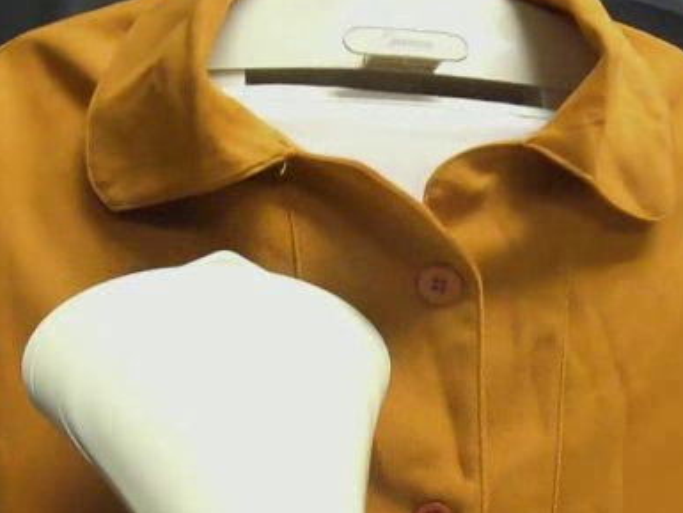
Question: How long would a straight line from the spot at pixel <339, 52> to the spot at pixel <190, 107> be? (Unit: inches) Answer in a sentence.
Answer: The direct distance between the spot at pixel <339, 52> and the spot at pixel <190, 107> works out to 3.1 inches.

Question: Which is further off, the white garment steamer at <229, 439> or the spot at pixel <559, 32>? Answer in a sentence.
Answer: Of the pair the white garment steamer at <229, 439> and the spot at pixel <559, 32>, the one farther out is the spot at pixel <559, 32>.

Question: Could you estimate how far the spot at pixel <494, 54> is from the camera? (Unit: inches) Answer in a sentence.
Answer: Seen from the camera, the spot at pixel <494, 54> lies at a depth of 8.8 inches.

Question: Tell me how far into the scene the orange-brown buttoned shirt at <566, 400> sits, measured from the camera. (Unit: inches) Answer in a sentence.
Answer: In this image, the depth of the orange-brown buttoned shirt at <566, 400> is roughly 7.9 inches.

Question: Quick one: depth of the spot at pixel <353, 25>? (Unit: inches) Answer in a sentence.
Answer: The photo places the spot at pixel <353, 25> at a depth of 8.6 inches.

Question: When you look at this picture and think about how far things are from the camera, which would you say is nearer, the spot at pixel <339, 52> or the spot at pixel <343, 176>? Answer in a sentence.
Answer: Between the spot at pixel <339, 52> and the spot at pixel <343, 176>, the one closer to the camera is the spot at pixel <343, 176>.

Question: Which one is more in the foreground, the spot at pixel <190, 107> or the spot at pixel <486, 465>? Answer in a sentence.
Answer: Between the spot at pixel <190, 107> and the spot at pixel <486, 465>, the lens is nearest to the spot at pixel <190, 107>.

